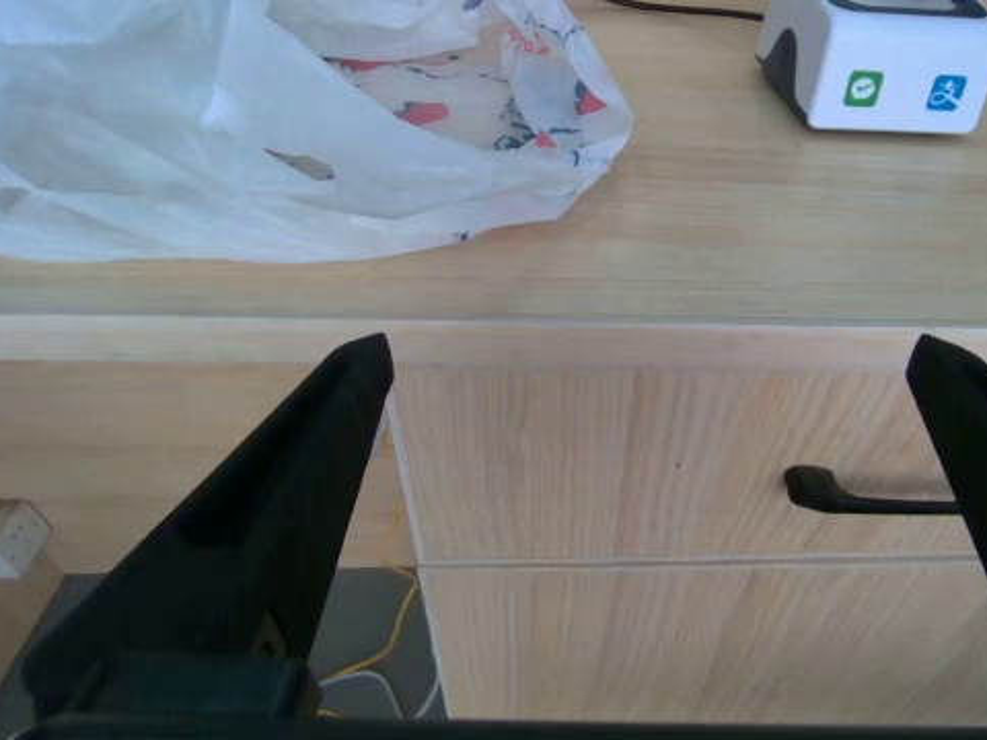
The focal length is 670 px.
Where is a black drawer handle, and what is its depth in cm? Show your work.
Pixel: (819, 494)
Edges: (785, 480), (925, 515)
Apparent size = √((925 − 785)² + (515 − 480)²) = 144 px
True size ≈ 6.3 cm
Depth = focal length × true size ÷ apparent size = 670 × 6.3 ÷ 144 = 29.3 cm
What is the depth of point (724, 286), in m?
0.236
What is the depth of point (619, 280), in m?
0.235
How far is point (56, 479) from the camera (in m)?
0.918
